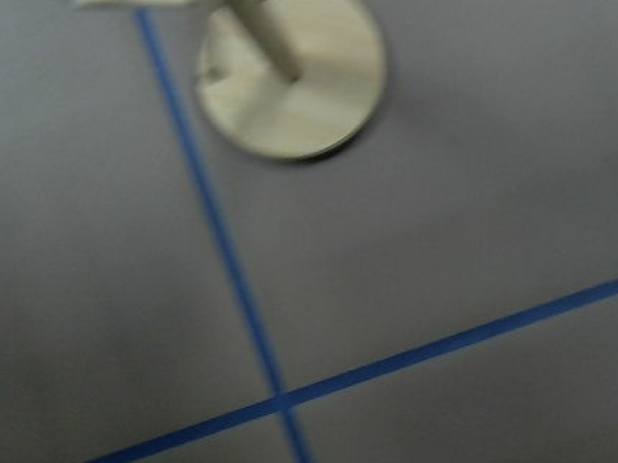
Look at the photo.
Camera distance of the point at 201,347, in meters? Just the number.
0.456
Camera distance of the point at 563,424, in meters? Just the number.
0.423
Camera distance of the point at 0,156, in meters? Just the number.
0.479
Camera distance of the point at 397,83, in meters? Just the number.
0.444
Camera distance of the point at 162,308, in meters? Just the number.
0.460
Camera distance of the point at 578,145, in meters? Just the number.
0.427
